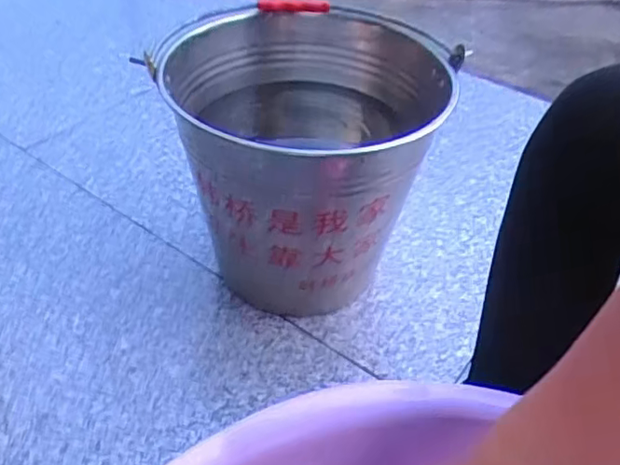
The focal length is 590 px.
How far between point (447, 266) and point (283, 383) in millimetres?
295

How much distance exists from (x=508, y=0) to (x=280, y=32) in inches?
44.68

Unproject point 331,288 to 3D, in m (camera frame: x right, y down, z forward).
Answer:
(0.026, 0.068, 0.721)

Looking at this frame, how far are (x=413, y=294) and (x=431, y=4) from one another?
33.41 inches

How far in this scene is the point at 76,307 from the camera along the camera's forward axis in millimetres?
748

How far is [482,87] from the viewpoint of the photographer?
1.159 meters

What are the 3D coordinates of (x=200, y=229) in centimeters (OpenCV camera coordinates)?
(-15.8, -0.4, 85.1)

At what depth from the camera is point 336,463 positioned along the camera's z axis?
44.6 centimetres

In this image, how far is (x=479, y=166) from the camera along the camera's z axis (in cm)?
100.0

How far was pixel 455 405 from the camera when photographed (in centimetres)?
45.0

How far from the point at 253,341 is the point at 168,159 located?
37.9 centimetres

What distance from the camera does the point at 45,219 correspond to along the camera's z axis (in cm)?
85.1

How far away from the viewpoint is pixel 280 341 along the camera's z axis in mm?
731

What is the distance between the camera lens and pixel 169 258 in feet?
2.684

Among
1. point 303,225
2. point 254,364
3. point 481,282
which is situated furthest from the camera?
point 481,282

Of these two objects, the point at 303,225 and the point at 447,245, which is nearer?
the point at 303,225

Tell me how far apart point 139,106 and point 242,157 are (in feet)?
2.024

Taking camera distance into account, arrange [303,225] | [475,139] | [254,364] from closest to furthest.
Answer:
[303,225], [254,364], [475,139]

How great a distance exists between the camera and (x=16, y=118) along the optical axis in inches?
39.64

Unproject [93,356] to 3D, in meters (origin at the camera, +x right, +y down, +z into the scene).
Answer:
(-0.257, 0.148, 0.699)

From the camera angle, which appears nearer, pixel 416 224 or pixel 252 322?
pixel 252 322

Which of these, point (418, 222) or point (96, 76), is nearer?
point (418, 222)

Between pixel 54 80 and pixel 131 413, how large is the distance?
0.757 m
